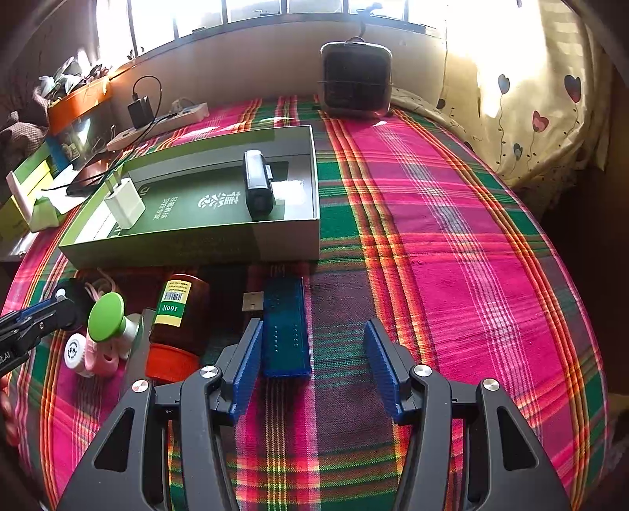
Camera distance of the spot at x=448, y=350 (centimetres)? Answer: 11.4 cm.
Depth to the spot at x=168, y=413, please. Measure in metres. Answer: 0.061 m.
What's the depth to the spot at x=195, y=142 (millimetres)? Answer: 217 mm.
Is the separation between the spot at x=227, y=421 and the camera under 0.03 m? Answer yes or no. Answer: No.
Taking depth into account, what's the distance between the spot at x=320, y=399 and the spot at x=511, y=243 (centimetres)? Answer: 20.3 cm.
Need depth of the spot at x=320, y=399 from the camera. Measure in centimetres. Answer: 10.4 cm.
